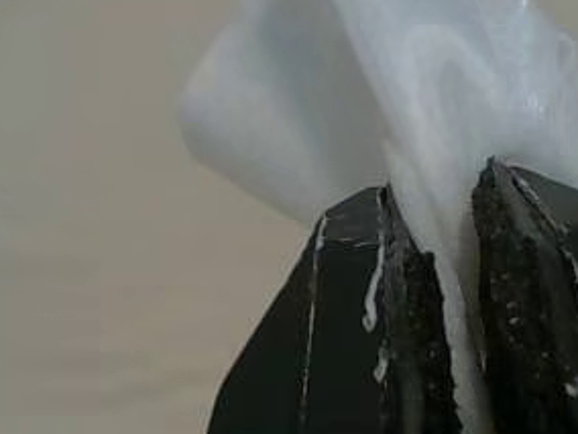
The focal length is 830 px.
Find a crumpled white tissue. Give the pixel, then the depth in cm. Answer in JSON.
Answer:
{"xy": [391, 72], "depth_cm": 9.8}

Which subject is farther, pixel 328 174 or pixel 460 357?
pixel 328 174

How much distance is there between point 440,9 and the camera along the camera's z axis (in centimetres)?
10.7

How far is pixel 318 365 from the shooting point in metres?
0.067

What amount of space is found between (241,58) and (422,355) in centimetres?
6.6

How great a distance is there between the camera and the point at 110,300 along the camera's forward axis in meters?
0.392

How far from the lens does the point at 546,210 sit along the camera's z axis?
0.260 feet

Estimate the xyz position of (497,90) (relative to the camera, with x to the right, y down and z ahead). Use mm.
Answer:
(27, -16, 104)

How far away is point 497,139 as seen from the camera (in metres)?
0.100

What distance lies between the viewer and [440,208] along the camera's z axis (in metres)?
0.090

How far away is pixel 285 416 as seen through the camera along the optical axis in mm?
64

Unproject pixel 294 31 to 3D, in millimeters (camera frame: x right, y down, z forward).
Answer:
(1, -26, 115)

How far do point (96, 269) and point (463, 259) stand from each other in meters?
0.336

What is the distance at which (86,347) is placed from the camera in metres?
0.378

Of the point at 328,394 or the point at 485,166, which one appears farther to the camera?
the point at 485,166

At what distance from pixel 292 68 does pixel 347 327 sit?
5.8cm
